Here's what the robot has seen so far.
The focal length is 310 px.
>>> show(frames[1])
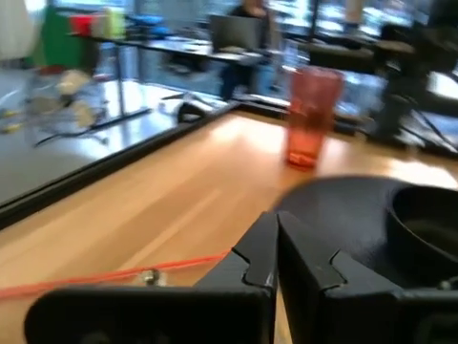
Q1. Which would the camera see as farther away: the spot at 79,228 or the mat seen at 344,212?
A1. mat seen at 344,212

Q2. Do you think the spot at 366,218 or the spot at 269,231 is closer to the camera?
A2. spot at 269,231

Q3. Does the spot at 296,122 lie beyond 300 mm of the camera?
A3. yes

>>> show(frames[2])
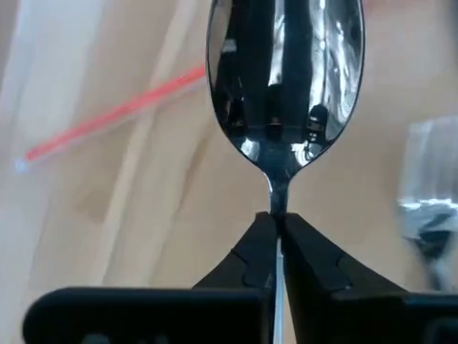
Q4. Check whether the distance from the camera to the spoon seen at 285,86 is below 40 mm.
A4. no

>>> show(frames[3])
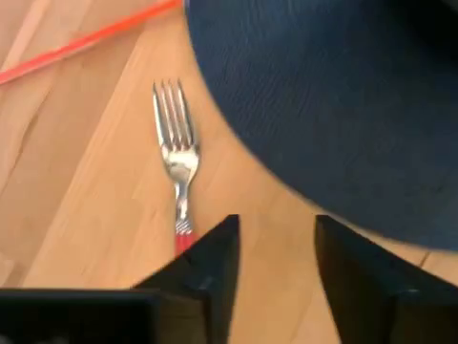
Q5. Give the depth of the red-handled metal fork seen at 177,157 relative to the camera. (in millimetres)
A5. 212

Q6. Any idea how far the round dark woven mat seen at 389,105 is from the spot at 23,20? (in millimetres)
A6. 274

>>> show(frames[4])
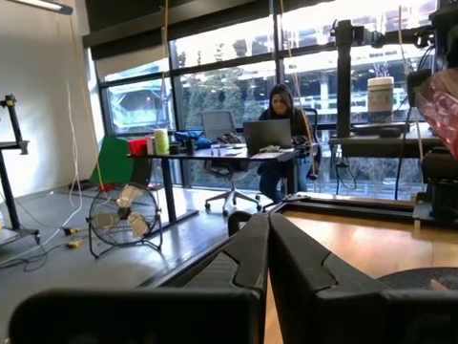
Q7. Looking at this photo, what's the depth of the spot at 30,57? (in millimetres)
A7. 4563

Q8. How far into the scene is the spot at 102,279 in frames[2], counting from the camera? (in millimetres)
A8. 203

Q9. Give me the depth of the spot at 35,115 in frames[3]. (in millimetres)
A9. 230

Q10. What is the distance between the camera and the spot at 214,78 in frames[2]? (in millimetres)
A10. 96

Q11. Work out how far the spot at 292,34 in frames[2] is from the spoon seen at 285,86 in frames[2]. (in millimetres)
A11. 15

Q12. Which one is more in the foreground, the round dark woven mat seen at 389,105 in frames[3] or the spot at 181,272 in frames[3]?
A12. spot at 181,272 in frames[3]

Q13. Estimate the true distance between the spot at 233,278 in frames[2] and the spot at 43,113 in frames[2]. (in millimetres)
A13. 203

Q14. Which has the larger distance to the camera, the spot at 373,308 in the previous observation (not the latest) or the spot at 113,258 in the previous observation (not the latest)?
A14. spot at 113,258 in the previous observation (not the latest)

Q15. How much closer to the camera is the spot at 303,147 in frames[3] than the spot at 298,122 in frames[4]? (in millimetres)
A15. 2422

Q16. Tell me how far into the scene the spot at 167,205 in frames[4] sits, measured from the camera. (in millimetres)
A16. 3318

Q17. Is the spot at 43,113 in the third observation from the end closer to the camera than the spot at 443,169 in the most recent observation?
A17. yes

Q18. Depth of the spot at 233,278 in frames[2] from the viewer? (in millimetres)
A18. 62

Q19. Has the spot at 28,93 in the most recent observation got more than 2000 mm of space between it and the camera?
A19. yes

